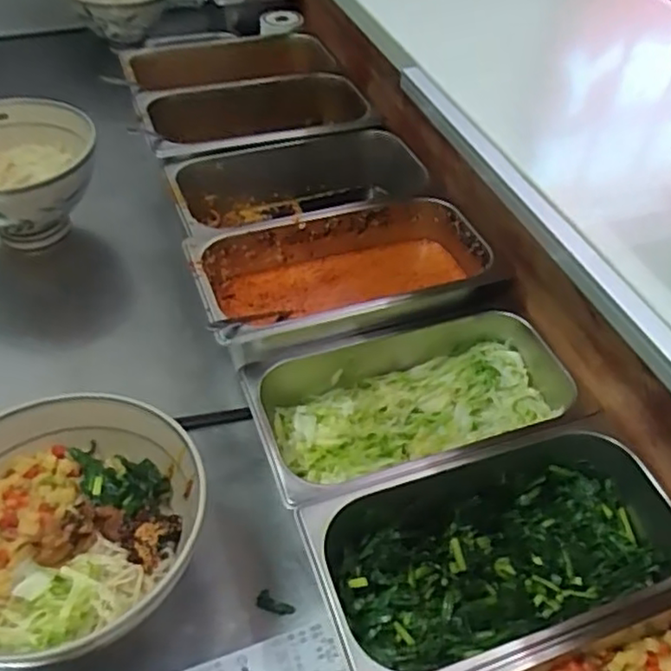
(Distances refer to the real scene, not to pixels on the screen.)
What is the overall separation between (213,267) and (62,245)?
1.018ft

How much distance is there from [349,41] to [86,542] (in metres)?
0.792

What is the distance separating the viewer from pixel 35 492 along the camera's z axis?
1.875 ft

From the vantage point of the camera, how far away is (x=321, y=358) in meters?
0.709

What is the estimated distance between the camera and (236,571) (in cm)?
63.2

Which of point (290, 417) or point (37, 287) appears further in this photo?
point (37, 287)

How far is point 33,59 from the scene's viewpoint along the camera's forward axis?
4.095 ft

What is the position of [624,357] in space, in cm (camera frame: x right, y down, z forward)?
(26.8, 2.0, 60.3)

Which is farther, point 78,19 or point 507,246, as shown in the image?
point 78,19

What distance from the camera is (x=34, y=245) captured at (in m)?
0.920

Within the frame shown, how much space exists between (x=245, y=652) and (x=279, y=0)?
103.2cm

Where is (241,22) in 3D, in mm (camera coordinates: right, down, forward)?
(-160, -535, 1180)

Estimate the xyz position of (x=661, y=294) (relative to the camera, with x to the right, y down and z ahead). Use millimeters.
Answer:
(232, -29, 464)

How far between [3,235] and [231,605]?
57.2 cm

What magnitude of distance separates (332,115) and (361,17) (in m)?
0.160

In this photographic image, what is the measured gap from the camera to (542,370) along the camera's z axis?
0.733 m

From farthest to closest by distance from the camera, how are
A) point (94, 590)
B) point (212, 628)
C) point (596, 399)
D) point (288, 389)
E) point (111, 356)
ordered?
point (111, 356) → point (288, 389) → point (596, 399) → point (212, 628) → point (94, 590)

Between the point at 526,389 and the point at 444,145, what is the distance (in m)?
0.337

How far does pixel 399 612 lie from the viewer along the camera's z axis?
22.76 inches

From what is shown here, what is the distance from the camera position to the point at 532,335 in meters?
0.732

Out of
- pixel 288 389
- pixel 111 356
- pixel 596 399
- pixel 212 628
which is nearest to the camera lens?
pixel 212 628

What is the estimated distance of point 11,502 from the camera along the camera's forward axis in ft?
1.849

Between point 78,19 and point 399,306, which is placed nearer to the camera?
point 399,306
